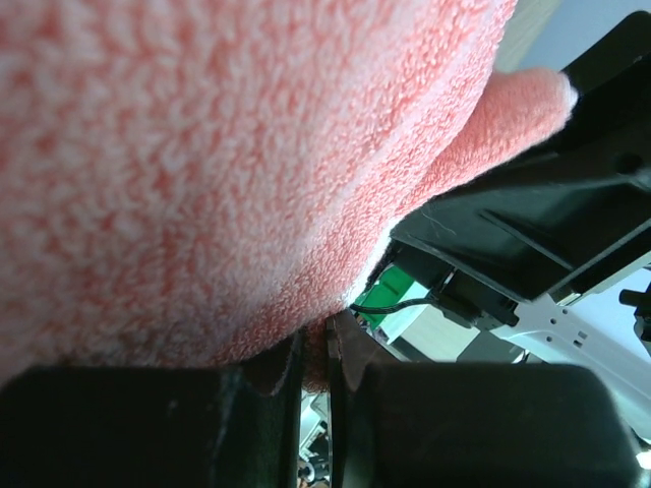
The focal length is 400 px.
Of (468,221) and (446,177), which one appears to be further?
(468,221)

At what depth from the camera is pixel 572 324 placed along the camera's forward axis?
0.405 metres

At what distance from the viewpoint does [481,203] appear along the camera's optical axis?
0.140 metres

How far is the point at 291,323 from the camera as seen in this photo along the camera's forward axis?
10.1 centimetres

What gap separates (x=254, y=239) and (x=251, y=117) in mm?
26

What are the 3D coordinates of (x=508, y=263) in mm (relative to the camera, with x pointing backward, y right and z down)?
(-169, 77, 7)

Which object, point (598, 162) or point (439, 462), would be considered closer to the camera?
point (439, 462)

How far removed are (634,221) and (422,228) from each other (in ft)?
0.242

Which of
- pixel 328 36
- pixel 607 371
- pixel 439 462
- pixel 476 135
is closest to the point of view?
pixel 439 462

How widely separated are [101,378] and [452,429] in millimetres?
28

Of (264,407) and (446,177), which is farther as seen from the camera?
(446,177)

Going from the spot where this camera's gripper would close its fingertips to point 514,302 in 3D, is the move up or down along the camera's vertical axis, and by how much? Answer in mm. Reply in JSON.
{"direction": "down", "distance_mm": 40}

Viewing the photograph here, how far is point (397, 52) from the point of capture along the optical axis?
75 mm

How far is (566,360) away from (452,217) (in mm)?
349

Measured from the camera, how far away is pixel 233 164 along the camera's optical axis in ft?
0.213

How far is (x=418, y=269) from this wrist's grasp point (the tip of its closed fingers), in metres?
0.320

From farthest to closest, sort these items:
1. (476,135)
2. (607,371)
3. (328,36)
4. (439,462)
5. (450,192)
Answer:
(607,371) > (450,192) > (476,135) > (328,36) > (439,462)

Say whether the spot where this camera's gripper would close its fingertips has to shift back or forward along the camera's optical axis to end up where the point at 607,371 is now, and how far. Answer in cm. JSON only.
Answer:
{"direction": "forward", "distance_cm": 24.6}

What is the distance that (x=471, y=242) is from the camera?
6.23 inches

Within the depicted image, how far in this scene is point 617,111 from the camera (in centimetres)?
15.0

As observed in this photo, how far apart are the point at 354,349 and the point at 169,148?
2.18 inches

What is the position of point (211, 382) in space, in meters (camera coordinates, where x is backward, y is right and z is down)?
(-0.033, -0.009, 0.011)

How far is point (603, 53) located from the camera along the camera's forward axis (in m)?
0.150

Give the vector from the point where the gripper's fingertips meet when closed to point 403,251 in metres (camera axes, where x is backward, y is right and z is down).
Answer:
(-0.309, 0.091, -0.012)

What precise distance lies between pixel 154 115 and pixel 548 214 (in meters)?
0.147

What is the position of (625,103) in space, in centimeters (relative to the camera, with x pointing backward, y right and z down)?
(-15.0, 11.3, -5.4)

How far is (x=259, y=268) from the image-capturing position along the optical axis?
8.6 cm
